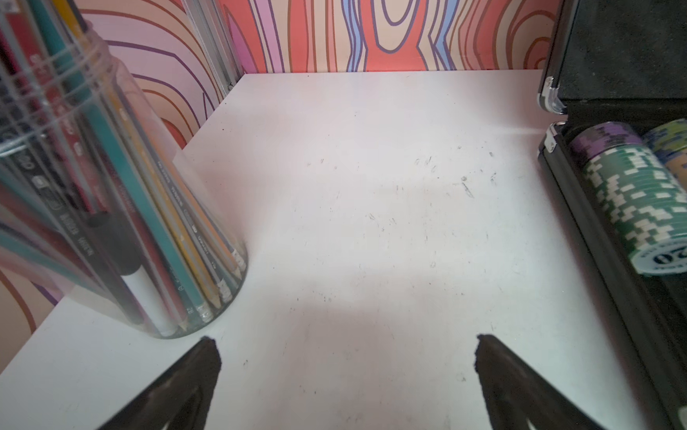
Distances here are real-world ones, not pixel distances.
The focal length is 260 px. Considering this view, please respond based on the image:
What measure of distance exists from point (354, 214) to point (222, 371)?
137 mm

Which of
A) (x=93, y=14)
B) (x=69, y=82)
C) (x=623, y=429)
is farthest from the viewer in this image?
(x=93, y=14)

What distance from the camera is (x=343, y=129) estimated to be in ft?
0.974

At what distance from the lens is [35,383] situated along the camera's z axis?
0.169 metres

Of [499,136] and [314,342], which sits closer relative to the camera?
[314,342]

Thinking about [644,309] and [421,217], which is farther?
[421,217]

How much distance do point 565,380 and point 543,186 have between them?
14.0 centimetres

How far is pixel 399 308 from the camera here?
175mm

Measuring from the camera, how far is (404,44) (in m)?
0.378

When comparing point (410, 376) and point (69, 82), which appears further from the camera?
point (410, 376)

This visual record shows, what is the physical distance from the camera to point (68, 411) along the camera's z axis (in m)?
0.159

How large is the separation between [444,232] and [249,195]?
177 mm

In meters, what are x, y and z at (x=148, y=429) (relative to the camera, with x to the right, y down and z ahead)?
(-0.049, 0.050, 0.068)

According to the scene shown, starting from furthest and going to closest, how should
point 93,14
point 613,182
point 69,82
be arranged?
point 93,14 > point 613,182 > point 69,82

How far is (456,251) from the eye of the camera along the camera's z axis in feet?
0.639

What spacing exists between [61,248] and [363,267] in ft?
0.521

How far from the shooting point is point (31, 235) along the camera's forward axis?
0.326 feet

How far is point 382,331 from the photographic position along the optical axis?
6.60 inches

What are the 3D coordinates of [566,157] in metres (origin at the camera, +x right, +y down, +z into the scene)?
(0.166, -0.041, 0.195)

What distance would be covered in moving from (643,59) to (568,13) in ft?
0.225

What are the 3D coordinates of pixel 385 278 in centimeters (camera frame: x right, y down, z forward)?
(2.9, 4.2, 18.8)

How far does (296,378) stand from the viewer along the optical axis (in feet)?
0.516

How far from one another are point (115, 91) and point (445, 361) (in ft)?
0.667
